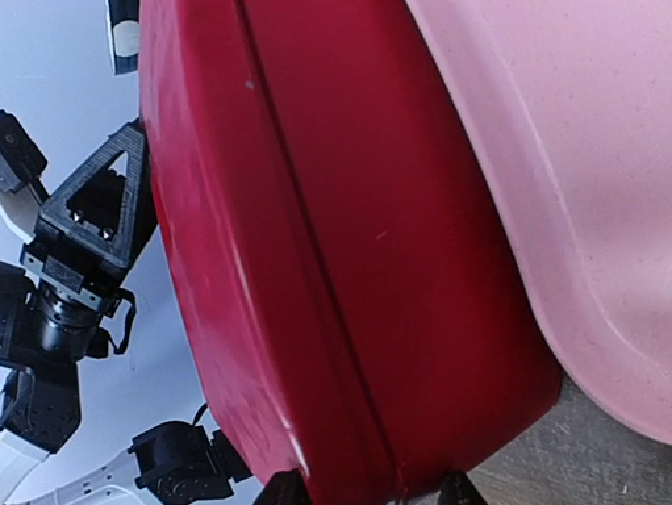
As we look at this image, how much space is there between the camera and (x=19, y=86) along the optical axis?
0.550m

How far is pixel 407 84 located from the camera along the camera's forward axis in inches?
3.56

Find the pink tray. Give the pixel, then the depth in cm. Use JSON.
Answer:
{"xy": [618, 137], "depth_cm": 7.2}

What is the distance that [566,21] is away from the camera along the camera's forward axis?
0.073 meters

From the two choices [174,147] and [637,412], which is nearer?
[637,412]

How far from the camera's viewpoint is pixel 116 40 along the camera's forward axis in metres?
0.394

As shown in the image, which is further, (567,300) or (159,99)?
(159,99)

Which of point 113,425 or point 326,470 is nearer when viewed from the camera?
point 326,470

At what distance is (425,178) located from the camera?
88 mm

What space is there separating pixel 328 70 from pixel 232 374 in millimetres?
75

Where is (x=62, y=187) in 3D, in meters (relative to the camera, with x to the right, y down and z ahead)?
(-0.161, -0.038, 0.227)

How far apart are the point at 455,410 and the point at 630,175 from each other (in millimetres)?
58

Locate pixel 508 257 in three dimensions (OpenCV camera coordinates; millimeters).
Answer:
(38, 1, 93)

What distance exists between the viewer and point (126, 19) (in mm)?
387

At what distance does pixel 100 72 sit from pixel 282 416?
2.368ft

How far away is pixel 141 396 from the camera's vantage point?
0.620 metres

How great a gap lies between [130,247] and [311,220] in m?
0.203

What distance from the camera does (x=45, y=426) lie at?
0.951 ft
